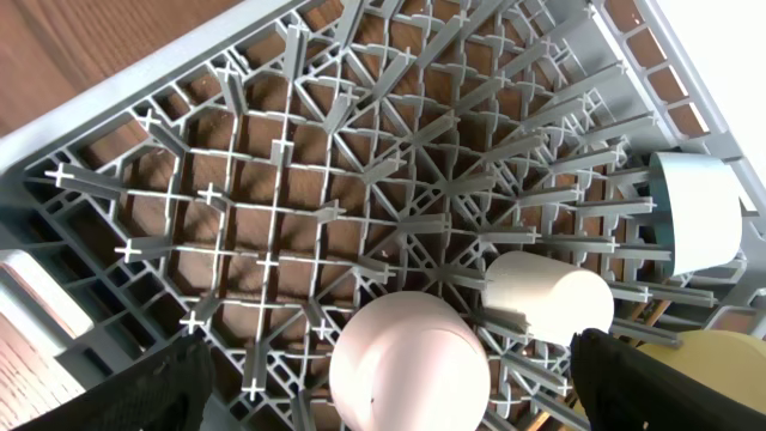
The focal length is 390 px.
Projected onto the approach axis, the distance from the fingertips to the pink bowl at x=407, y=366 comes to 11 cm.
Projected onto the approach axis, the distance from the fingertips to the rack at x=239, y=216 comes to 21 cm.
Projected onto the approach axis, the distance from the fingertips to the cup comes to 16 cm.
Projected onto the approach axis, the distance from the fingertips to the blue bowl at x=701, y=216 comes to 22 cm.
The end effector points straight at the pink bowl at x=407, y=366 after shifting 1 cm right and 13 cm down.
To center on the cup, the arm must translate right.
